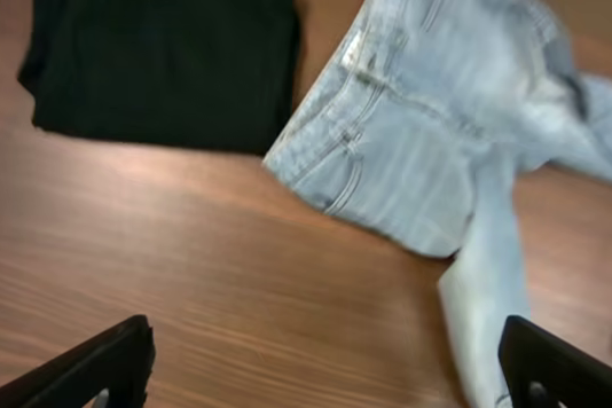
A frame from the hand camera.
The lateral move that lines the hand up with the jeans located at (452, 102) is 157 mm to the right.
